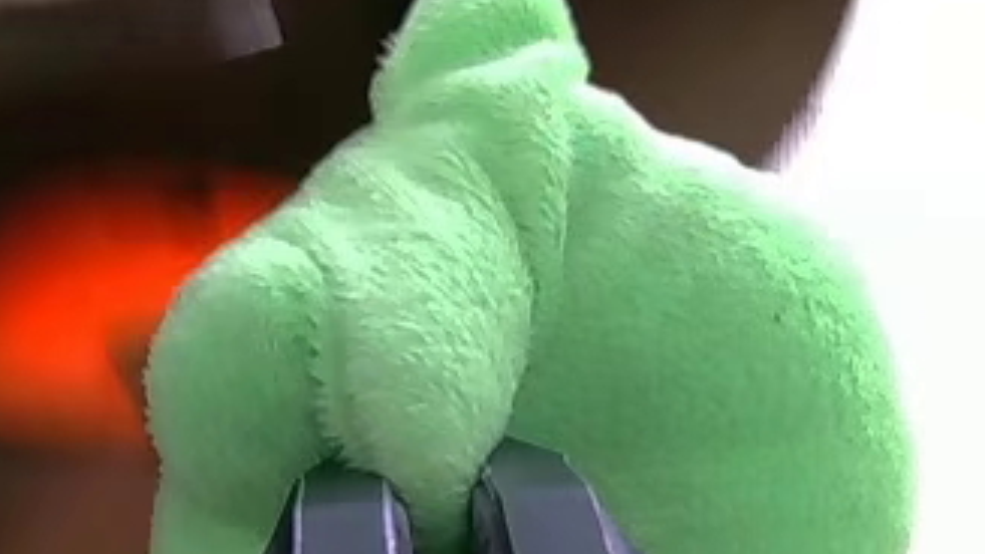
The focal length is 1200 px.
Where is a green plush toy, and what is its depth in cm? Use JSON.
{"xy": [510, 263], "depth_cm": 10.3}
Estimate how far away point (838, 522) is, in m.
0.110
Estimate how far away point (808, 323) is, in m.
0.109
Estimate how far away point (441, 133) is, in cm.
11.1
